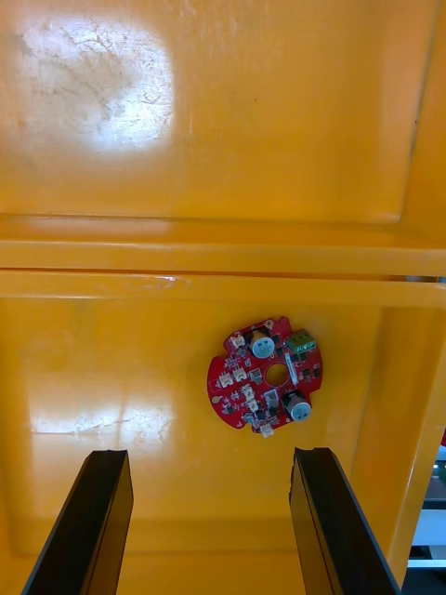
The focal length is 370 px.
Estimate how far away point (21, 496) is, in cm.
31.1
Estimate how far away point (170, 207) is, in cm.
24.4
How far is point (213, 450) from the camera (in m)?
0.304
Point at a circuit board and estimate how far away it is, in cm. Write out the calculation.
Position in the image: (241, 387)
Edge pixels: (211, 401), (320, 353)
Apparent size = √((320 − 211)² + (401 − 353)²) = 119 px
Physical size ≈ 9.0 cm
Distance from the camera = focal length × physical size ÷ apparent size = 370 × 9.0 ÷ 119 = 28.0 cm
